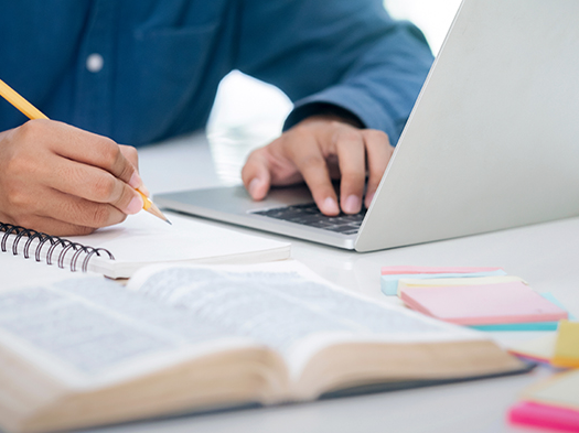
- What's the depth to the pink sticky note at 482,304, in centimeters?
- Roughly 37.9 cm from the viewpoint.
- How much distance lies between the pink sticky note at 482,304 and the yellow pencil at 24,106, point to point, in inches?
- Best guess: 11.1 in.
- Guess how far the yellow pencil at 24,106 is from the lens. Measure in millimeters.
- About 526 mm from the camera.
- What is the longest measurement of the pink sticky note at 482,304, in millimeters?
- Estimated 69 mm.
